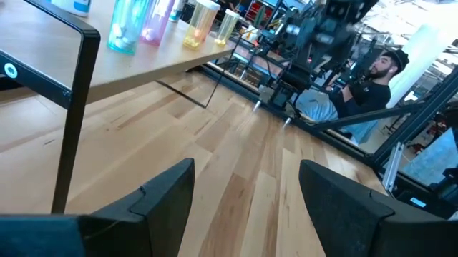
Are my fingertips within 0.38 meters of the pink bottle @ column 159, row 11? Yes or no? yes
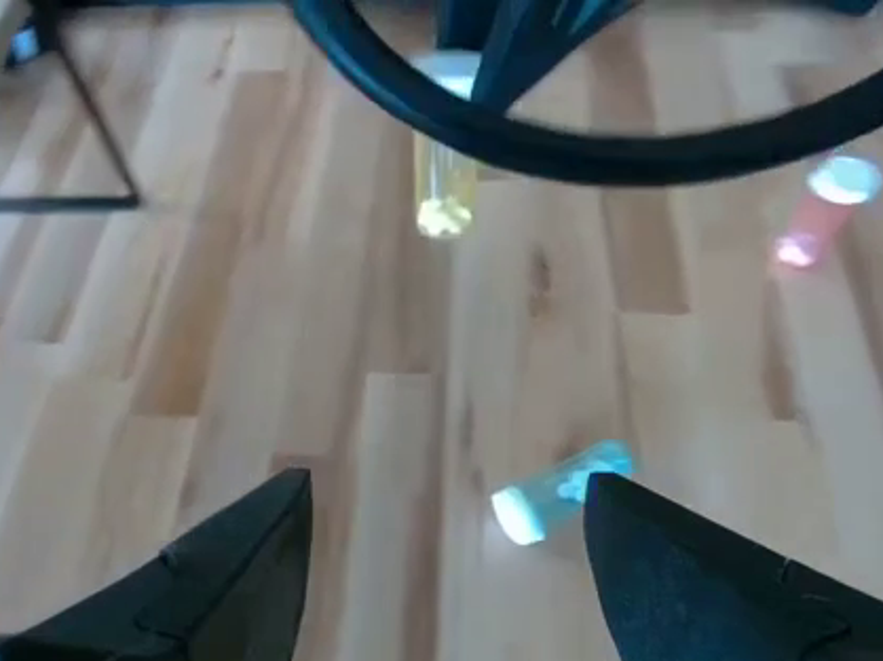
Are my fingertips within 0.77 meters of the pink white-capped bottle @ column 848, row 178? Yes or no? yes
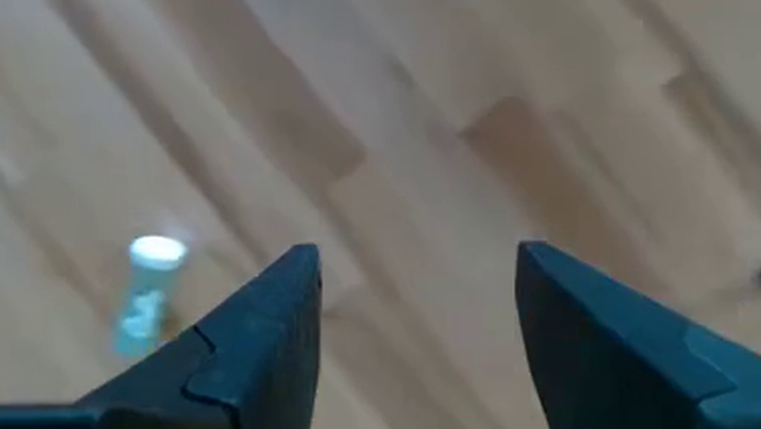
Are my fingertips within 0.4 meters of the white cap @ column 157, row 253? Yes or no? yes
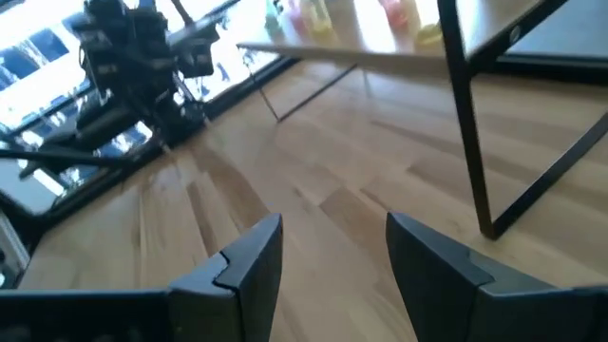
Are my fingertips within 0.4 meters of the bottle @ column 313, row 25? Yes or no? yes
